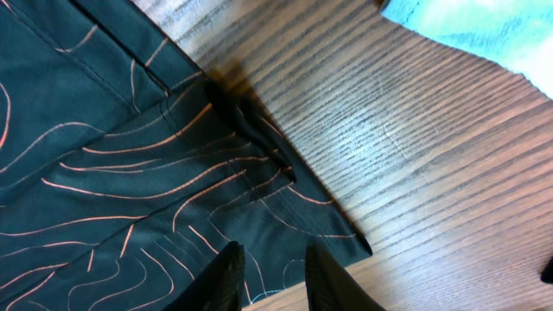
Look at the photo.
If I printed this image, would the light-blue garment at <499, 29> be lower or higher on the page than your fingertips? In the image, the light-blue garment at <499, 29> appears higher than the fingertips.
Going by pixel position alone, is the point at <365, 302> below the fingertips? Yes.
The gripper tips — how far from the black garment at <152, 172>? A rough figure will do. Something like 7 cm.
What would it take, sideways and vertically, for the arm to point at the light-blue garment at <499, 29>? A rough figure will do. Shift it 8 cm to the right and 7 cm up.
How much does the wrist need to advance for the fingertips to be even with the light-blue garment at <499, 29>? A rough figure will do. About 3 cm.
